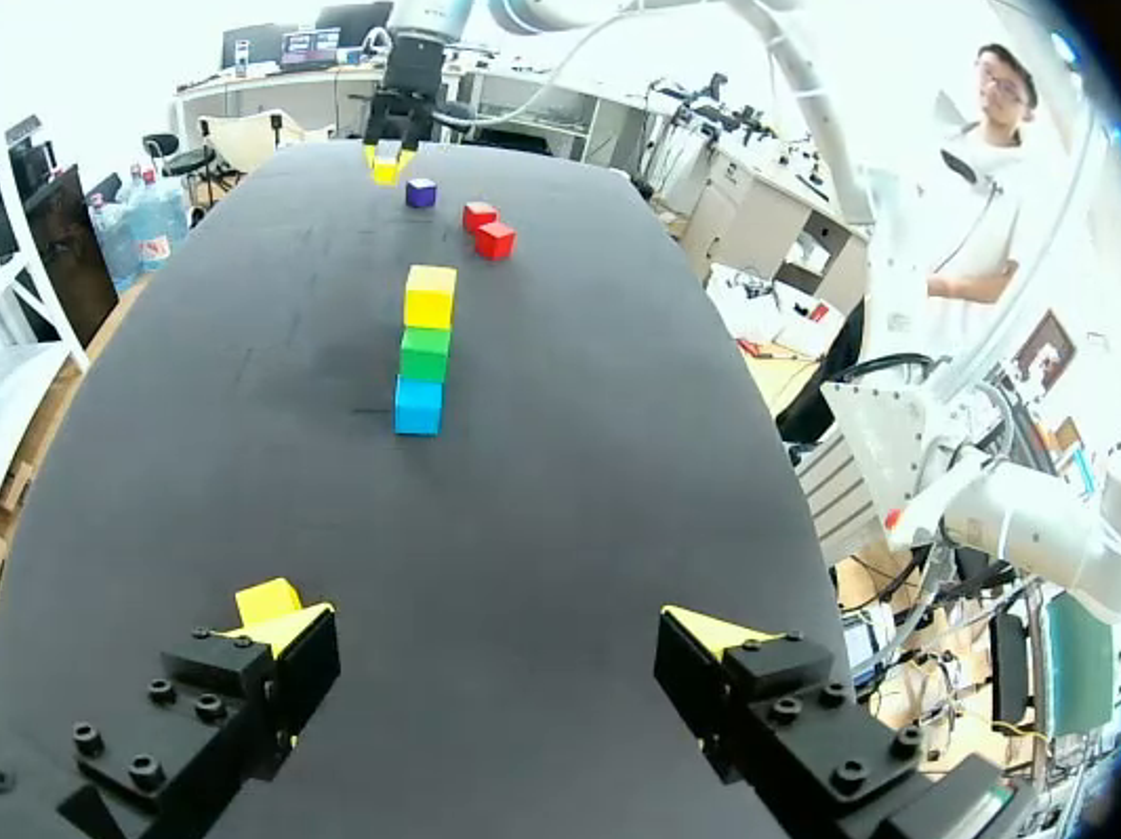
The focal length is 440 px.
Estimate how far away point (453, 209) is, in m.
0.522
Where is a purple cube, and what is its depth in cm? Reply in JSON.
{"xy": [421, 190], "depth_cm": 49.1}
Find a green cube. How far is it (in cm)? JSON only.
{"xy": [425, 348], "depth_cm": 27.7}
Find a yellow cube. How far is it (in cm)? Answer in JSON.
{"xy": [430, 284], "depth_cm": 26.9}
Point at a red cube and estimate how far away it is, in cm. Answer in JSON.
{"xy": [497, 240], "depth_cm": 43.9}
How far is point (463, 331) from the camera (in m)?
0.382
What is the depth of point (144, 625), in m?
0.195
